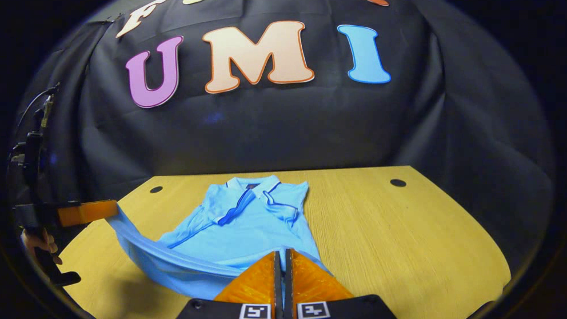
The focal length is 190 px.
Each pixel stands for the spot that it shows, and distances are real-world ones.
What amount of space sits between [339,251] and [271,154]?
431 millimetres

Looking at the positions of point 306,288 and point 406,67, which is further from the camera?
point 406,67

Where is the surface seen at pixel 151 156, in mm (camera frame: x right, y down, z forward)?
(-539, -26, 606)

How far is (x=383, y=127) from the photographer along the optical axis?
1.969ft

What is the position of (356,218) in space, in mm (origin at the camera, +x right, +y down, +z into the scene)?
(159, 140, 354)

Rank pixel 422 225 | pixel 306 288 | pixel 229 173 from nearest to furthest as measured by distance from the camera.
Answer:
pixel 306 288
pixel 422 225
pixel 229 173

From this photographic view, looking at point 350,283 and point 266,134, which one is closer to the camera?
point 350,283

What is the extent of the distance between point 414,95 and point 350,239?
681 millimetres

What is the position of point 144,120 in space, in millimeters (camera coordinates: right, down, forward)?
(-541, -189, 554)

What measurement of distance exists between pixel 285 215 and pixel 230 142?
0.364 meters

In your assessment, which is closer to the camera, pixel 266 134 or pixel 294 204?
pixel 294 204

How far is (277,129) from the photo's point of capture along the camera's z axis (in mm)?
594

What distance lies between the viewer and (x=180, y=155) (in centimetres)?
61.5

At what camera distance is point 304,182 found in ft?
1.624

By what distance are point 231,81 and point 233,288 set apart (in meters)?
0.602

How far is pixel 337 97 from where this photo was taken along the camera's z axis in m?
0.562

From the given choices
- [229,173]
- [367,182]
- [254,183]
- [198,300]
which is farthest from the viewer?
[229,173]

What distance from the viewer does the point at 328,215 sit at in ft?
1.231

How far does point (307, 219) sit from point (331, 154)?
32.9cm

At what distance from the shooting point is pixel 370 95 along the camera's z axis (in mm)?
560

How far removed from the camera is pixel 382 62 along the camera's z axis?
517 millimetres

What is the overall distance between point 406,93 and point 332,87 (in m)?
0.318

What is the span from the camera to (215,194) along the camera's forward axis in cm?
47.5
